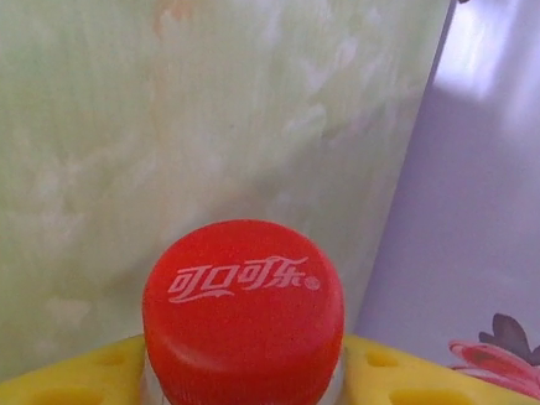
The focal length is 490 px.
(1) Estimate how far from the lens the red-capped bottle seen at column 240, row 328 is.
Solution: 6.9 cm
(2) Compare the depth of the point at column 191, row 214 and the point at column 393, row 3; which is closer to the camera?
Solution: the point at column 191, row 214
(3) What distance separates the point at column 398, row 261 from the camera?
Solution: 28.5 cm
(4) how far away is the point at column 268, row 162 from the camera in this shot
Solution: 12.0 cm
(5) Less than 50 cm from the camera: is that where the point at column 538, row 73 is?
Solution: yep
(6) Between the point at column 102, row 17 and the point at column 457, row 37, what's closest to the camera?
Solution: the point at column 102, row 17
